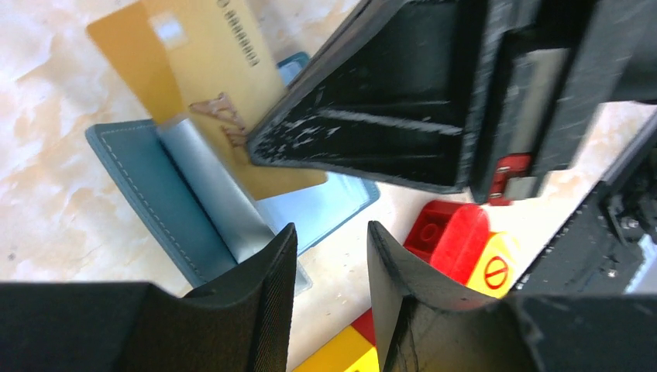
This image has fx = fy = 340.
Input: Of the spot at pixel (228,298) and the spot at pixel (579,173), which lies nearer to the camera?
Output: the spot at pixel (228,298)
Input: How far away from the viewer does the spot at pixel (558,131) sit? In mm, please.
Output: 85 mm
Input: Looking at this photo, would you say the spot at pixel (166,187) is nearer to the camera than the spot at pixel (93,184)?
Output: yes
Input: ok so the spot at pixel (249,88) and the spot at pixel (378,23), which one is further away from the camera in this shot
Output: the spot at pixel (249,88)
